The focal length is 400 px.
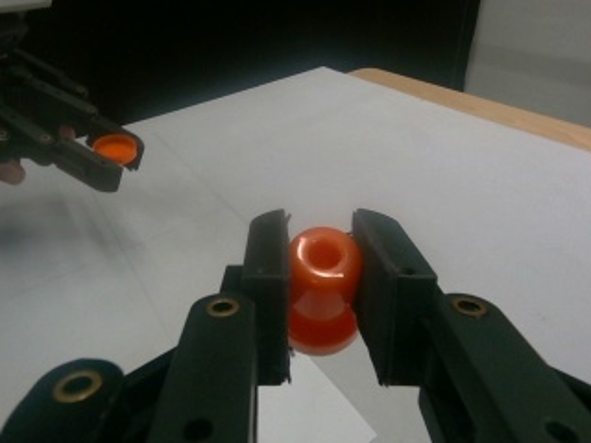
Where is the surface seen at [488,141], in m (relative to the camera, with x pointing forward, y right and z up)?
(0.402, 0.191, 0.080)

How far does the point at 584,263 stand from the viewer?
26.2cm

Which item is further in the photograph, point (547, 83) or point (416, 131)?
point (547, 83)

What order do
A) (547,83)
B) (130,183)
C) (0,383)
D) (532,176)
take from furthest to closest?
(547,83), (130,183), (532,176), (0,383)

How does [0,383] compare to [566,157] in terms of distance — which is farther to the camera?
[566,157]

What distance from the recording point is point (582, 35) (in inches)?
52.74

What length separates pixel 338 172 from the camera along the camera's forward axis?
1.228ft

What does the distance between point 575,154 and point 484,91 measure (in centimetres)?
146.0

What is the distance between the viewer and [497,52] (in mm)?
1543

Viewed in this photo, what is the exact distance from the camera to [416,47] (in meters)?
1.011

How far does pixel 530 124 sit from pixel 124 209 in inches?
17.50

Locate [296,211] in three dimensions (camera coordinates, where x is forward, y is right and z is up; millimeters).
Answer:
(330, 0, 8)

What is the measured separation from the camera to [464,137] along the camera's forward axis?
0.411 m

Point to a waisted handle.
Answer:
(320, 288)

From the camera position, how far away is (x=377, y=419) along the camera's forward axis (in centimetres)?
19.1

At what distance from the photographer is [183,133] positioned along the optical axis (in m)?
0.465

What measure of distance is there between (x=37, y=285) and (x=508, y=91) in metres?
1.750

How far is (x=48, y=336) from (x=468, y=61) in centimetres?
176.9
